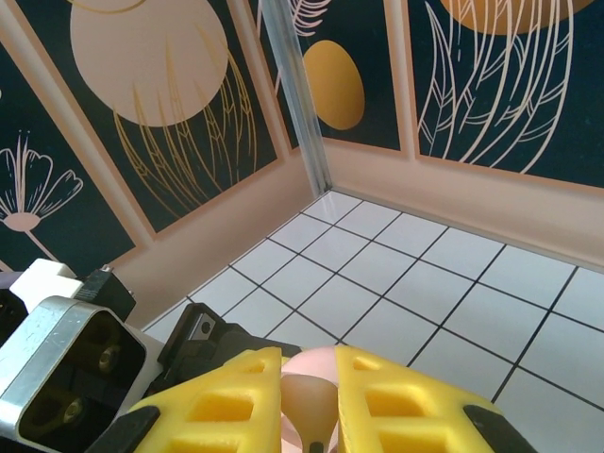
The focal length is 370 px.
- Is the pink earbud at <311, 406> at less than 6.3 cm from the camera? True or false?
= false
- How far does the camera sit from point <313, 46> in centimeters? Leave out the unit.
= 71.9
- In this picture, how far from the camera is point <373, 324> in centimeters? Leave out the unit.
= 54.5
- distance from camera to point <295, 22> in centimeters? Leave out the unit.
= 71.7
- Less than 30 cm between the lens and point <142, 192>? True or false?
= false
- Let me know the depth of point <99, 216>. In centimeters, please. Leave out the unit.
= 62.9
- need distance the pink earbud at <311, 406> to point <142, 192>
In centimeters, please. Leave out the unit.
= 65.0
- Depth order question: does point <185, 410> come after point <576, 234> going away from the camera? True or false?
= false
